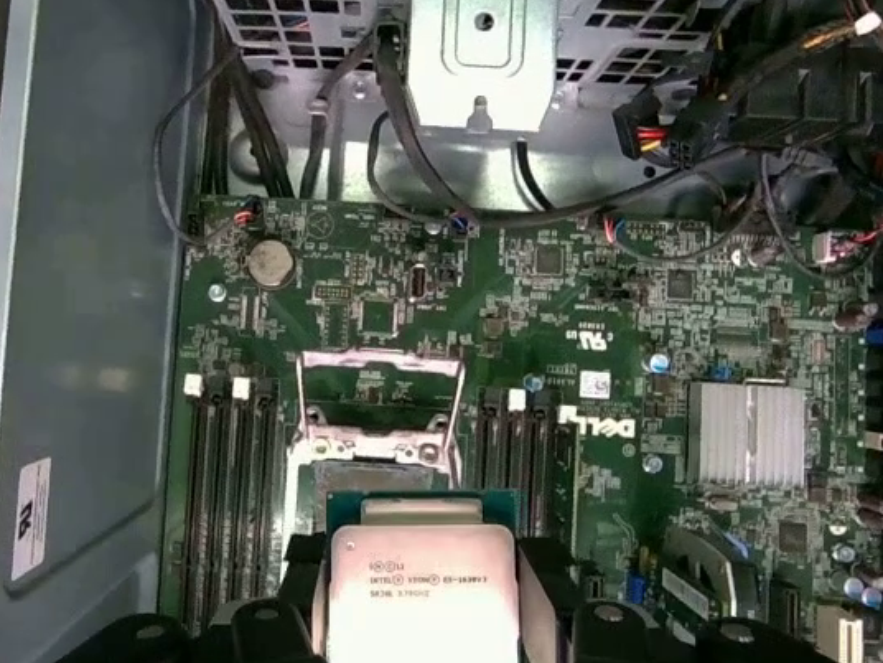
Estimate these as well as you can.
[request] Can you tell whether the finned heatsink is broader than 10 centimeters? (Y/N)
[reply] N
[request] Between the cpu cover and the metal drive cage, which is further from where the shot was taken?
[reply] the cpu cover
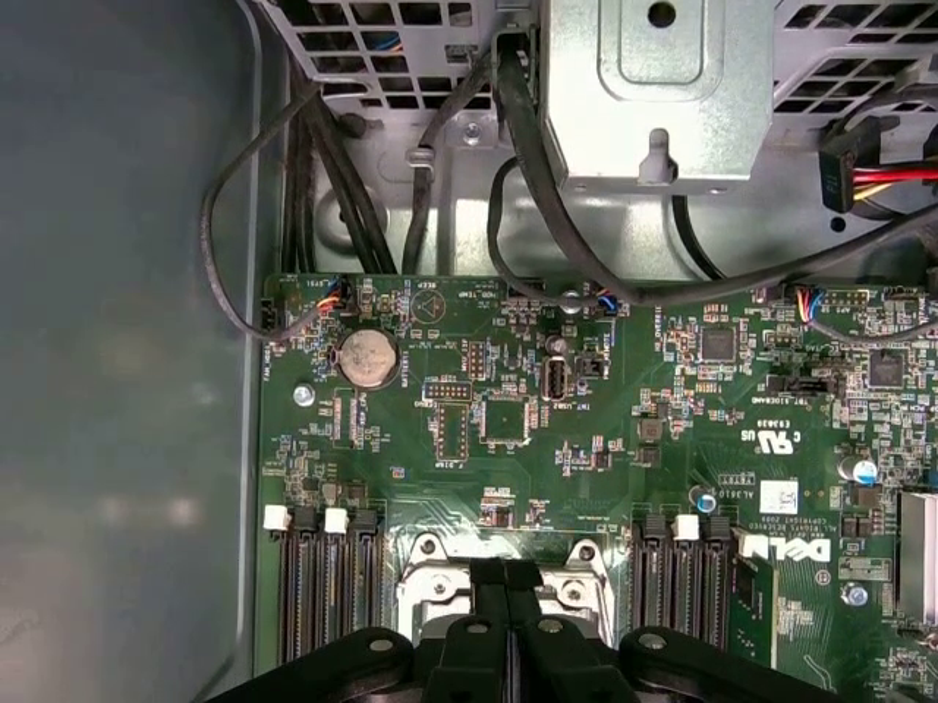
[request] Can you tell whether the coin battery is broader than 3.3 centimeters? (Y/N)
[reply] N
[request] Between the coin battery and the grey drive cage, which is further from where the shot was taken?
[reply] the coin battery
